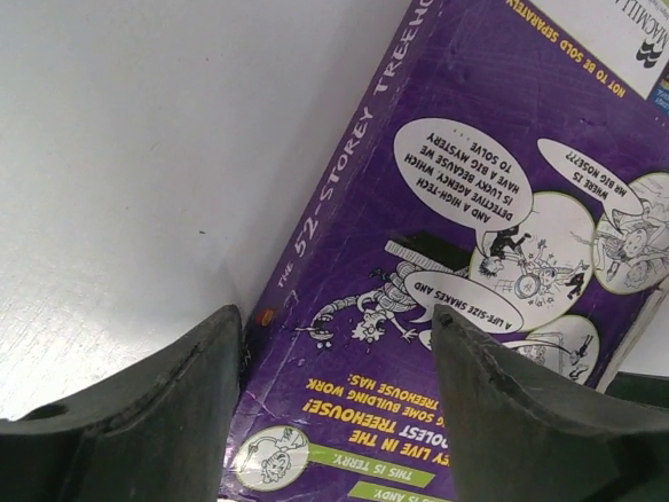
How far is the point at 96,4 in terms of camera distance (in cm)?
11.4

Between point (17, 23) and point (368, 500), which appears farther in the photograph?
point (368, 500)

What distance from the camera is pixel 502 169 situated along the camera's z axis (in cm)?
14.0

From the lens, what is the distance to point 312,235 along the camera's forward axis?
0.444ft

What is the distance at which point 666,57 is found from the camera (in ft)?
0.477

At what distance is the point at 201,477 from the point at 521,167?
0.379 ft

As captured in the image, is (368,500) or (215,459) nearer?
(215,459)

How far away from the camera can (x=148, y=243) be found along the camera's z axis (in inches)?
5.34

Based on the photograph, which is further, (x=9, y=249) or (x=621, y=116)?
(x=621, y=116)

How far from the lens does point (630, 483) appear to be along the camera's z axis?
0.050 metres

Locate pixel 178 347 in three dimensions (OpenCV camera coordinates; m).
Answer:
(-0.034, 0.021, 0.107)

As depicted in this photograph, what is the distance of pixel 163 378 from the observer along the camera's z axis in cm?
9.0

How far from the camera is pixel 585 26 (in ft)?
0.444

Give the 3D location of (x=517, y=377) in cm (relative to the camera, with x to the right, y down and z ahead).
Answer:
(3.3, 2.3, 8.8)

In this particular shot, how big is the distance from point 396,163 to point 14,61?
0.093 metres

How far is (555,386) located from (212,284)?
0.097 metres

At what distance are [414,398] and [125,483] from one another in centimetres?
10.6

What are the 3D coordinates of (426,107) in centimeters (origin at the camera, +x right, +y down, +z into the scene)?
(2.4, -3.8, 12.8)

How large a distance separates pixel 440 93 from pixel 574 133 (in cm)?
4.6

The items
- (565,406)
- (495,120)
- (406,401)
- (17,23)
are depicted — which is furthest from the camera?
(406,401)

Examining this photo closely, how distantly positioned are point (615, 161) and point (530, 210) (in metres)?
0.032

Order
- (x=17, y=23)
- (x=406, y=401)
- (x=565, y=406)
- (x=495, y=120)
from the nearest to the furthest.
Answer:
(x=565, y=406)
(x=17, y=23)
(x=495, y=120)
(x=406, y=401)

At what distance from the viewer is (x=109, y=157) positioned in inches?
4.94
